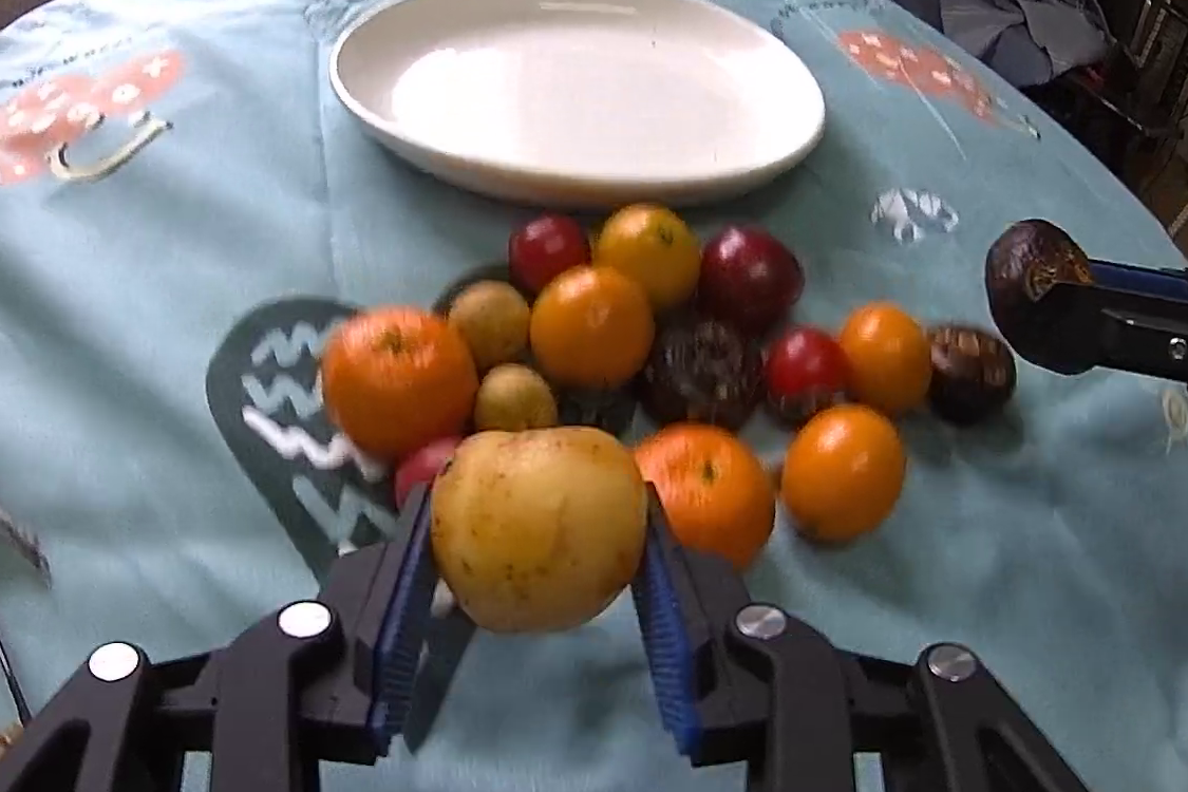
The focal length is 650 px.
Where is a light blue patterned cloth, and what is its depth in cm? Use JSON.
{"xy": [109, 319], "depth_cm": 21.6}
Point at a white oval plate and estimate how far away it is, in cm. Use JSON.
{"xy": [584, 87], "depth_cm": 33.9}
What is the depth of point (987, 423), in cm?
20.0
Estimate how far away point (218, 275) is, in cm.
23.6
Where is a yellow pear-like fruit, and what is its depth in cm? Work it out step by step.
Pixel: (536, 525)
Opposite edges: (430, 530), (645, 530)
Size in pixels = 645 - 430 = 215 px
Physical size ≈ 3.4 cm
Distance from the camera = focal length * physical size / size in pixels = 650 * 3.4 / 215 = 10.3 cm
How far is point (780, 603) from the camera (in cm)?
16.0
